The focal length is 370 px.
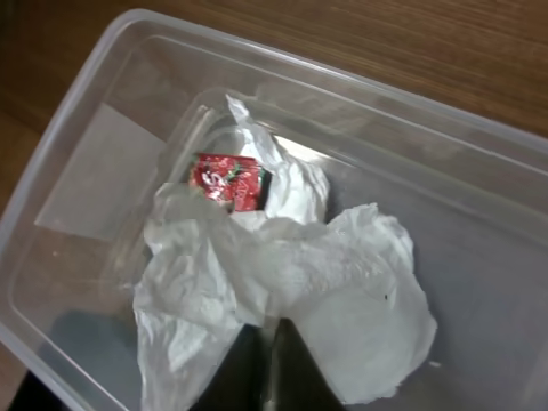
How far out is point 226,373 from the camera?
6.7 cm

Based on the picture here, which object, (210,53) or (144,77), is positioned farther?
(144,77)

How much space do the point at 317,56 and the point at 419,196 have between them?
0.426 feet

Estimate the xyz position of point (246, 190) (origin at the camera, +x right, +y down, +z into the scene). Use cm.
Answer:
(-1.9, -1.0, 25.0)

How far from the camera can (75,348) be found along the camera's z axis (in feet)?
0.655

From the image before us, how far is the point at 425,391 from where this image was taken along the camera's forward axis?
0.213 metres

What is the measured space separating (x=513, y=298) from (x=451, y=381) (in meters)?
0.059

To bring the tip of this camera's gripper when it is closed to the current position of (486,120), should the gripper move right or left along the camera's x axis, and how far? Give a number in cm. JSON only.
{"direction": "right", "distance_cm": 8.2}

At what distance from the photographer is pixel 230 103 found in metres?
0.243

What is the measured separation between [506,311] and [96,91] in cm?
26.5

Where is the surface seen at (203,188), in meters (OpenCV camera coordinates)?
(-0.050, -0.012, 0.262)

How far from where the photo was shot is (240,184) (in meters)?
0.253

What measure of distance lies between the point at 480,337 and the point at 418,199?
87mm

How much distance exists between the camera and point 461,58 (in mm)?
246

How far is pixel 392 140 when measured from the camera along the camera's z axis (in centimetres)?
22.4

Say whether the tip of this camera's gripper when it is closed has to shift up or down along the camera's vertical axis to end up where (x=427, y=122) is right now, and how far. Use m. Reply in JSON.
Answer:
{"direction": "up", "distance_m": 0.069}

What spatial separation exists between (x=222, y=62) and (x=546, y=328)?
0.755ft

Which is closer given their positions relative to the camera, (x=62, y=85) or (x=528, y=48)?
(x=528, y=48)

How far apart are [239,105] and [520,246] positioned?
189 mm

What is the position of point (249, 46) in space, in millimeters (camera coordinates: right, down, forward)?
(-12, -76, 176)

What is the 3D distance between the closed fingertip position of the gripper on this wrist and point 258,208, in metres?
0.155

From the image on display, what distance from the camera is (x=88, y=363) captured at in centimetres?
19.4

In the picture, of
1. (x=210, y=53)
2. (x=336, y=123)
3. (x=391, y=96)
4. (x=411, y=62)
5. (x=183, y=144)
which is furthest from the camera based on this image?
(x=183, y=144)

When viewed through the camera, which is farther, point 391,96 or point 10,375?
point 10,375

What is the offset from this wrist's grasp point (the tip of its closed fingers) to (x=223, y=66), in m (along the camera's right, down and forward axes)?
(-0.027, -0.112, 0.113)

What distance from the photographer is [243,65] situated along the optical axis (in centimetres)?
19.6

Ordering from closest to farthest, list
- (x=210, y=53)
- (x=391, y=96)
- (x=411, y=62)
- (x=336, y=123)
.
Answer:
(x=391, y=96)
(x=210, y=53)
(x=336, y=123)
(x=411, y=62)
